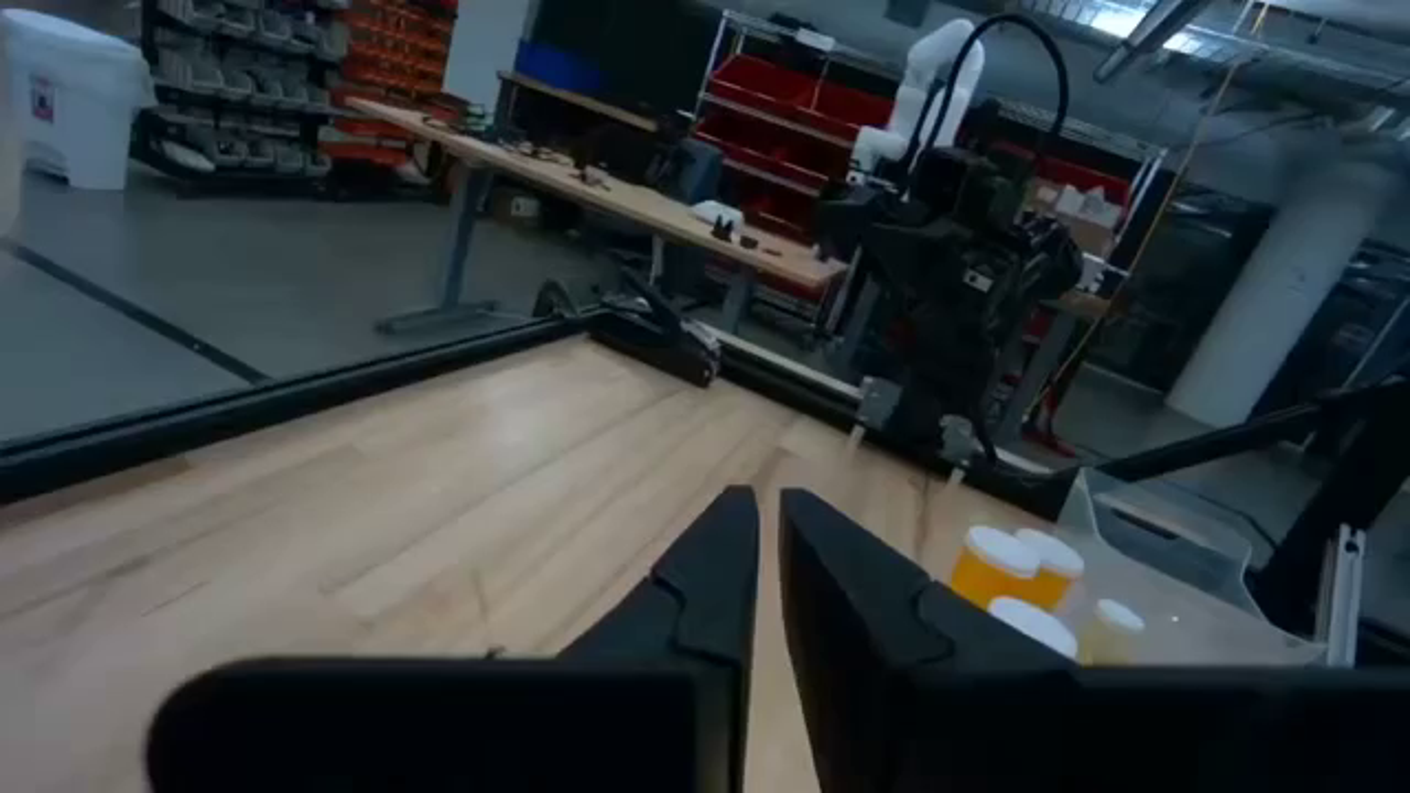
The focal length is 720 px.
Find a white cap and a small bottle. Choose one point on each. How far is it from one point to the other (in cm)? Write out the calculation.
White cap: pixel (992, 542), depth ≈ 45.1 cm
Small bottle: pixel (1113, 628), depth ≈ 42.0 cm
Gap in the image plane ≈ 7.6 cm
Depth gap = 45.1 − 42.0 = 3.1 cm
Distance = √(gap in the image plane² + depth gap²) = √(7.6² + 3.1²) = 8.2 cm
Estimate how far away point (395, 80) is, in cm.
416.5
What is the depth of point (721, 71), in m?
3.991
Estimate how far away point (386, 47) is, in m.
4.029
